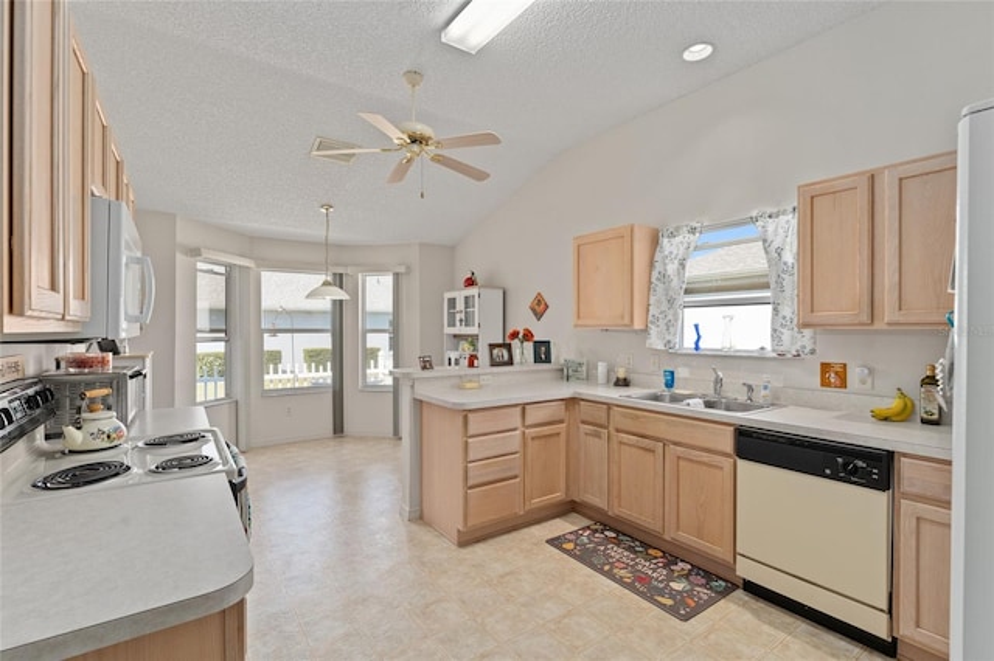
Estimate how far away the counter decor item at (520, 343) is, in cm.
450.0
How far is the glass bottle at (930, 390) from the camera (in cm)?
233.8
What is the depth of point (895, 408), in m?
2.432
